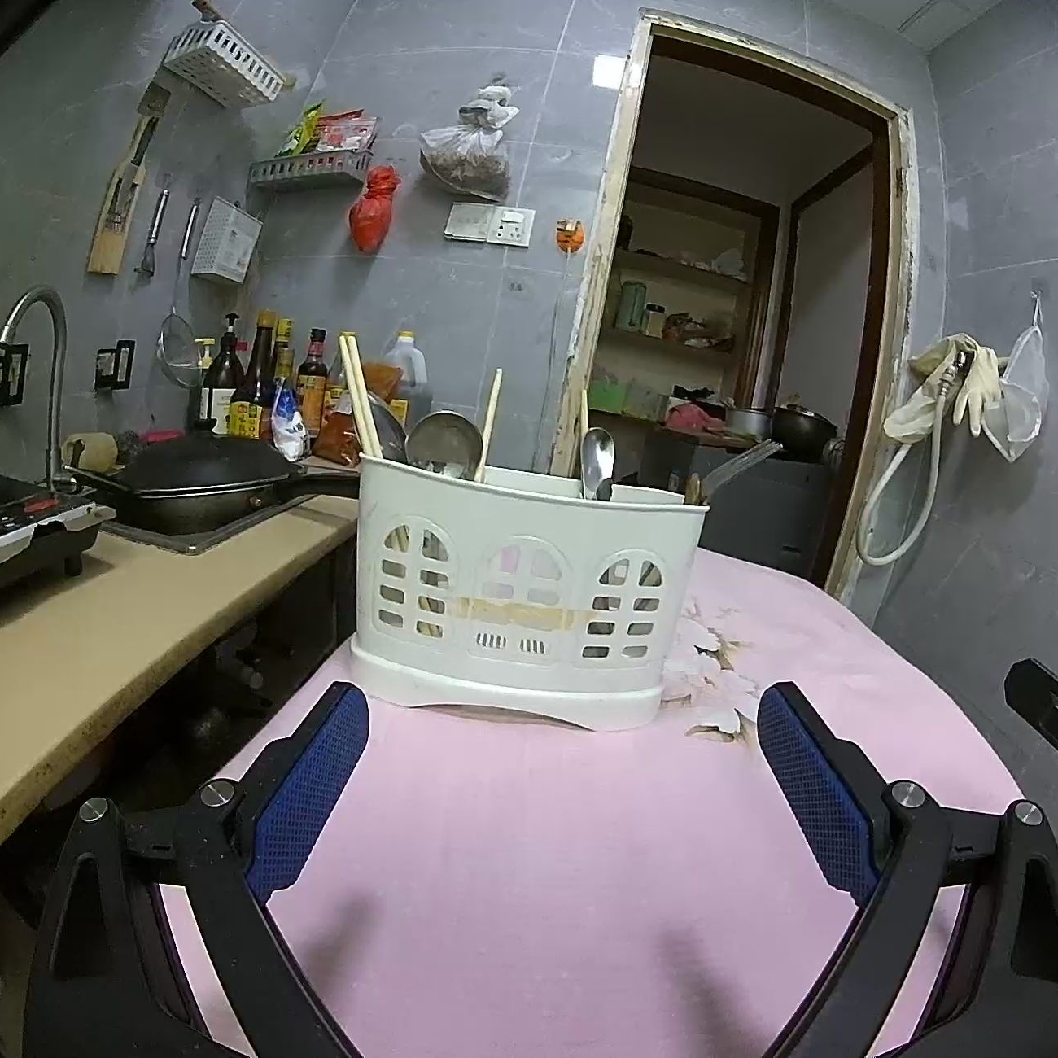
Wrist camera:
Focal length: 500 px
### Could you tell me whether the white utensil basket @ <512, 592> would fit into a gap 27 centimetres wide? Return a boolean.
True

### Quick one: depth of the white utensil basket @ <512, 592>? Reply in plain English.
Somewhere near 23.8 centimetres.

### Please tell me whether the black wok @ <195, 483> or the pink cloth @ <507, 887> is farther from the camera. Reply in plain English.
I'd go with the black wok.

